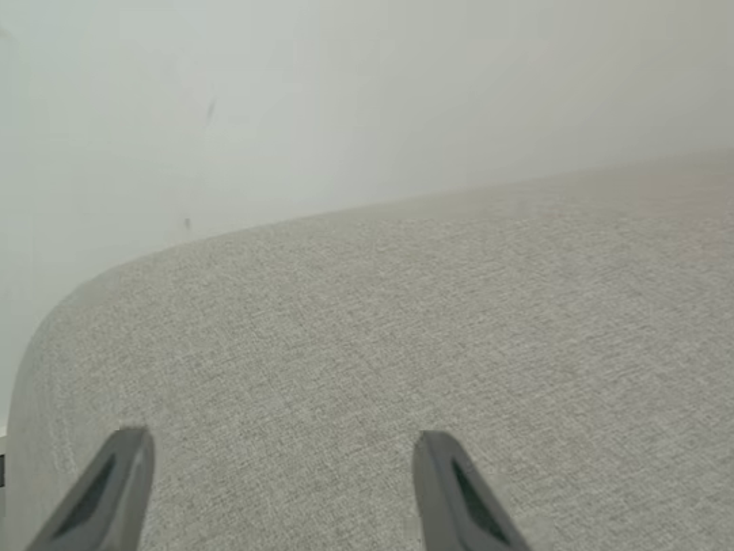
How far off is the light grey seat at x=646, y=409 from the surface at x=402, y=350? I get 3.4 inches.
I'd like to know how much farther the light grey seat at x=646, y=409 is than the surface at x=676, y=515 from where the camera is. Roughly 1.5 inches.
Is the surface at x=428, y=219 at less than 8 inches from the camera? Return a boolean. False
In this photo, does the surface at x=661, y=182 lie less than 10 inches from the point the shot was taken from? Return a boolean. False
